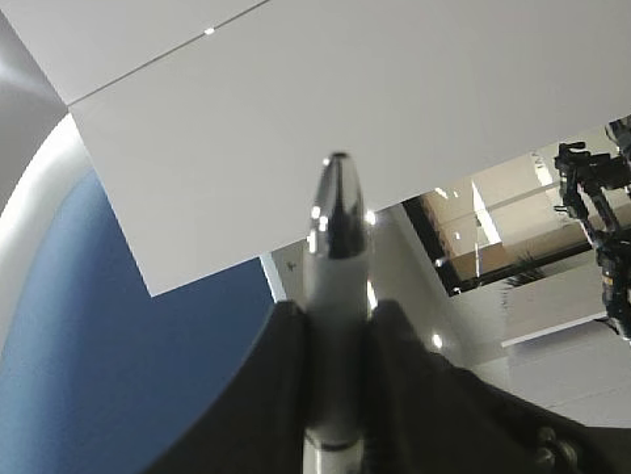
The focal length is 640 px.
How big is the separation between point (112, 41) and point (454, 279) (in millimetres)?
5344

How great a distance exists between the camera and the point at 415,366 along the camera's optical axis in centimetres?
9.3

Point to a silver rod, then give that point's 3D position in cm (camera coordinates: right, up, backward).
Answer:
[339, 235], at (0.4, 0.0, -10.3)

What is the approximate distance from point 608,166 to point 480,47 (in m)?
1.08

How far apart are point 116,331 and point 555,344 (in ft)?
7.97

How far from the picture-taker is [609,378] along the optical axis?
3.40 metres

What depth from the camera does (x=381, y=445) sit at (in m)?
0.09

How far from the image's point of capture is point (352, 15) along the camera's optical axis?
107.5 cm

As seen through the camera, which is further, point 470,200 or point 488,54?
point 470,200

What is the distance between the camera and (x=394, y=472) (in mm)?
82

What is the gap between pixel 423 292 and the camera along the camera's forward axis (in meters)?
6.06

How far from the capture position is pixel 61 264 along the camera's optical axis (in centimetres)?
258.9

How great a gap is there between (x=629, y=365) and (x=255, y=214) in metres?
2.90

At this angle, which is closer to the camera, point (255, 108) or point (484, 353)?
point (255, 108)

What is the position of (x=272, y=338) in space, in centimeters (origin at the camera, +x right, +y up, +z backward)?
(-0.7, -1.6, -10.2)

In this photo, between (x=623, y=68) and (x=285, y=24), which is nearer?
(x=623, y=68)

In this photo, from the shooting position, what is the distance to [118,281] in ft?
9.12

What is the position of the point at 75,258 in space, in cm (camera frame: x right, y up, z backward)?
(-95.7, -8.0, -263.5)
